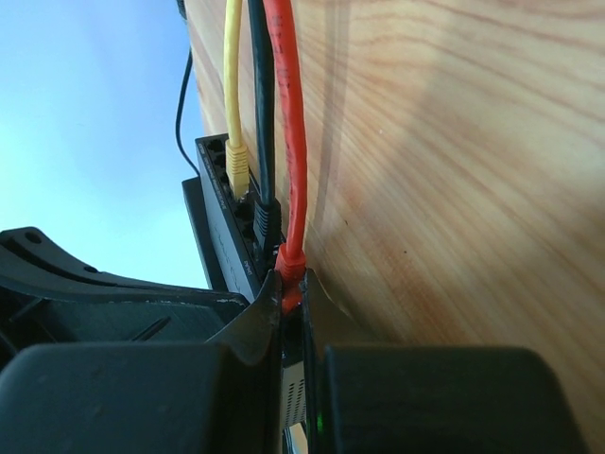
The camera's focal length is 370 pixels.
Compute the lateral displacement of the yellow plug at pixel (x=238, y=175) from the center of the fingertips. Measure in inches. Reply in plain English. Lining my fingers up with the yellow plug at pixel (x=238, y=175) takes a sideways move of 1.2 inches left.
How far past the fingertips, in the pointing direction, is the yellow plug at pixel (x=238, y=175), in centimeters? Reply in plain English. Along the tool axis, the yellow plug at pixel (x=238, y=175) sits beyond the tool tip by 6.0 centimeters.
